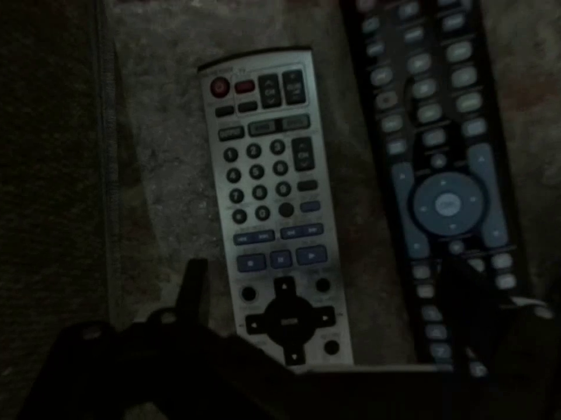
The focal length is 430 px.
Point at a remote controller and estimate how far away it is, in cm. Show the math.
Location: (260, 97)
Edges: (220, 219), (332, 203)
Apparent size = sqrt((332 - 220)^2 + (219 - 203)^2) = 113 px
Real size: about 4.7 cm
Depth = focal length * real size / apparent size = 430 * 4.7 / 113 = 17.9 cm
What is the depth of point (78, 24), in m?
0.17
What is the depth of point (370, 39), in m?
0.17
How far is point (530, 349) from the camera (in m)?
0.09
